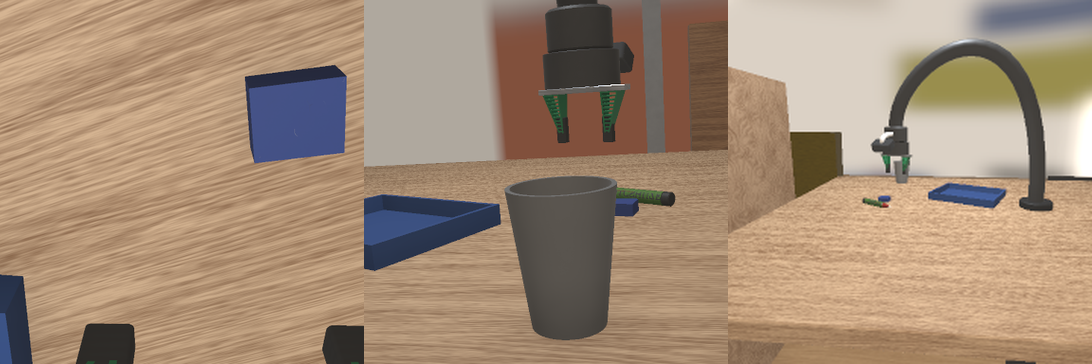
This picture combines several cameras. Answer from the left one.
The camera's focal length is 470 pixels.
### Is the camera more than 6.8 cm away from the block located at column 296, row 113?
yep

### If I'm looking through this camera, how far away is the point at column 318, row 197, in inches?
7.5 in

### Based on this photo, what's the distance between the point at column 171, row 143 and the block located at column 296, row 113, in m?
0.049 m

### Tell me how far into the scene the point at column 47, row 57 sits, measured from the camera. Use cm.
16.5 cm

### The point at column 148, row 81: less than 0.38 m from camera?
yep

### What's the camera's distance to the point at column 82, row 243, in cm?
20.4 cm

